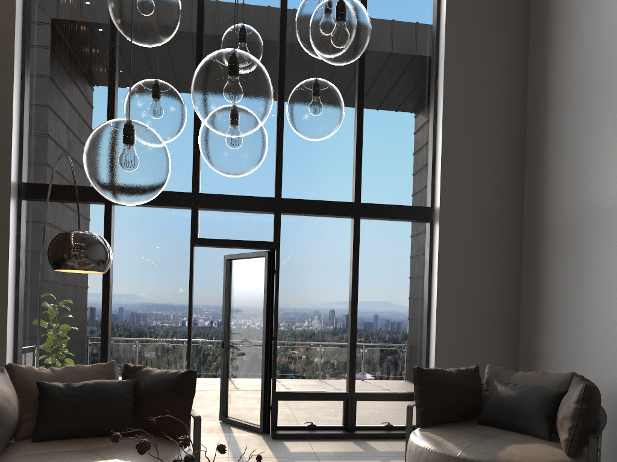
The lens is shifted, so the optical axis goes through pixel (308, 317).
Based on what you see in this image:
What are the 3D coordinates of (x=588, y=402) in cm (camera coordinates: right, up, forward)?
(187, -57, 352)

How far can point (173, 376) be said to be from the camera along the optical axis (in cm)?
371

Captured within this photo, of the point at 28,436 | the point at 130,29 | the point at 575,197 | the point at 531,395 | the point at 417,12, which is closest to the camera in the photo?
the point at 130,29

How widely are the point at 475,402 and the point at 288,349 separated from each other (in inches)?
80.5

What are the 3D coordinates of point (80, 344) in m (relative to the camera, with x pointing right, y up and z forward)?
(-2.33, -0.29, 5.39)

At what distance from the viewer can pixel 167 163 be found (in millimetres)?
1494

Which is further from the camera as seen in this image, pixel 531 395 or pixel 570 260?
pixel 570 260

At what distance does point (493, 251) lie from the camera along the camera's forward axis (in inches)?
225

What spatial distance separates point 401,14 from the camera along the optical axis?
583 centimetres

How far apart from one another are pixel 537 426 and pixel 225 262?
3785mm

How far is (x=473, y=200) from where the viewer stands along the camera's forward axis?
5.68 meters

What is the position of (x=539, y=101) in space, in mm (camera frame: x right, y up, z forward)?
(2413, 2246, 5507)

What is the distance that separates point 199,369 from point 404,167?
590cm

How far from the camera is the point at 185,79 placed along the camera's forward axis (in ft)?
18.1

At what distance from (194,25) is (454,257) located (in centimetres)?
366

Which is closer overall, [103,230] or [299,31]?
[299,31]

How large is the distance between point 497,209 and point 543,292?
3.44 feet

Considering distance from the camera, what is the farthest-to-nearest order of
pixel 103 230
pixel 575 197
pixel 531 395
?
1. pixel 103 230
2. pixel 575 197
3. pixel 531 395

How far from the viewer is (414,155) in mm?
5862

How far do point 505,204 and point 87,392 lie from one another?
4.56 metres

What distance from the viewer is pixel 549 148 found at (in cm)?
530

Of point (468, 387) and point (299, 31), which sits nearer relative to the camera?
point (299, 31)

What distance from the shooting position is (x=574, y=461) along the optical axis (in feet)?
11.6
